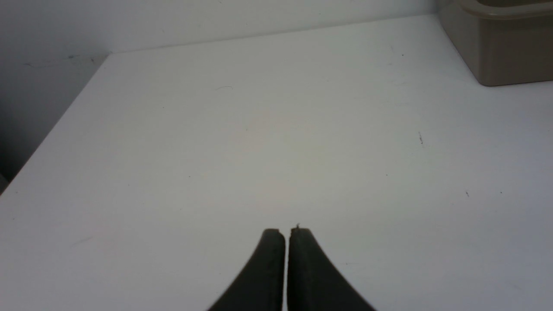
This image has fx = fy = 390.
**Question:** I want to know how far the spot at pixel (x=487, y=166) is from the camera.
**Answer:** 31.1 cm

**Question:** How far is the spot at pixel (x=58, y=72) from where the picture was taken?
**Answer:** 62.2 cm

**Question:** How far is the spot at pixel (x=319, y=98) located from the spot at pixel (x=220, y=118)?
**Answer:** 10.7 cm

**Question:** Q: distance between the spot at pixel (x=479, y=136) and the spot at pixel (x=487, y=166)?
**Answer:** 3.9 cm

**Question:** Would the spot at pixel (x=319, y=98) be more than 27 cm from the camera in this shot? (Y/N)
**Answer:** Y

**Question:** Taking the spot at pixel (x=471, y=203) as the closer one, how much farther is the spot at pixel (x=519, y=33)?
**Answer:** 4.3 cm

